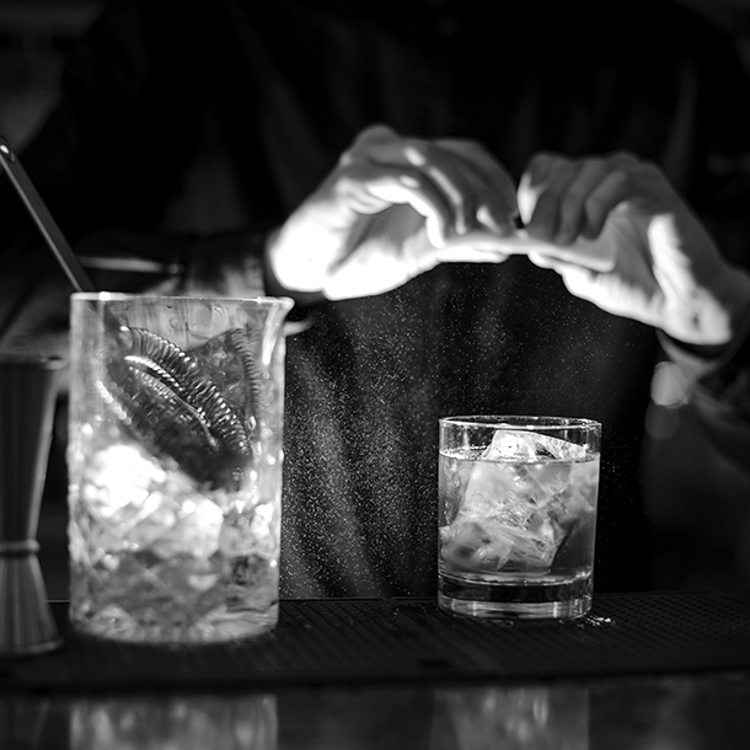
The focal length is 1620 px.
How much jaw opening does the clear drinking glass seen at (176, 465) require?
about 9.2 centimetres
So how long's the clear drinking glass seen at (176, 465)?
about 15.0 centimetres
